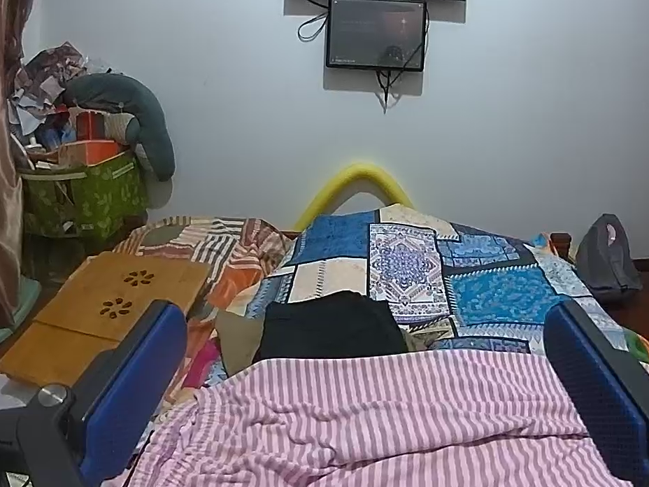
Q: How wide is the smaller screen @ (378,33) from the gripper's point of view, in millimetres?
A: 375 mm
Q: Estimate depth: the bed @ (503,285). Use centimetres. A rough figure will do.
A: 86 cm
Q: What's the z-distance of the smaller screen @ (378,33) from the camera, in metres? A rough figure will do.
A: 1.62 m
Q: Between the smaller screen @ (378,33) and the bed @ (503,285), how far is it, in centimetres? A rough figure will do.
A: 113 cm
